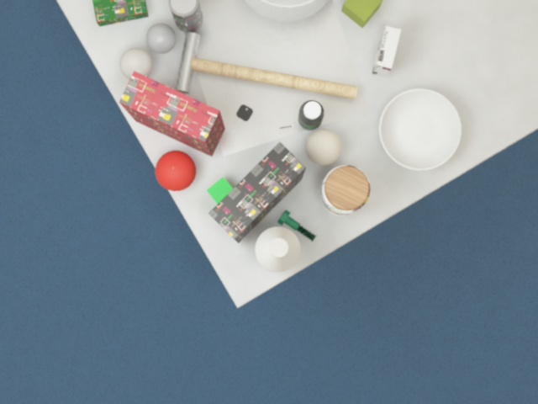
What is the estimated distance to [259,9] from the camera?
1.89 meters

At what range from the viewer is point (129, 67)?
185.4 cm

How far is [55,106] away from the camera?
2.62 meters

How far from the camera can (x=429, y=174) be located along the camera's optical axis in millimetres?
1898

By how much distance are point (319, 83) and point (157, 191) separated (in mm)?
832

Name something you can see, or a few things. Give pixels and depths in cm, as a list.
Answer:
- box (386, 51): 182.5 cm
- bottle (310, 115): 180.4 cm

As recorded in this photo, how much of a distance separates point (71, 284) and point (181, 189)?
837mm

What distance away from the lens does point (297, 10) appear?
1.84 metres

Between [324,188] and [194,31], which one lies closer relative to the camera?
[324,188]

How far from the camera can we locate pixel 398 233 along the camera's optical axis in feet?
8.51

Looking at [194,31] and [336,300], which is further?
[336,300]

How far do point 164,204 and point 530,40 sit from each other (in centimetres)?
106.6

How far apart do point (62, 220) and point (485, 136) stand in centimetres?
117.2

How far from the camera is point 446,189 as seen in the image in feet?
8.54

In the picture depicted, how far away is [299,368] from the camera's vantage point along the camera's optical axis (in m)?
2.57

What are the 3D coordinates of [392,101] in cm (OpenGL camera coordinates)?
(22.7, 18.4, -186.9)

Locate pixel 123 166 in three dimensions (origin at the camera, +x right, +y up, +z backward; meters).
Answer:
(-0.371, 0.091, -2.605)
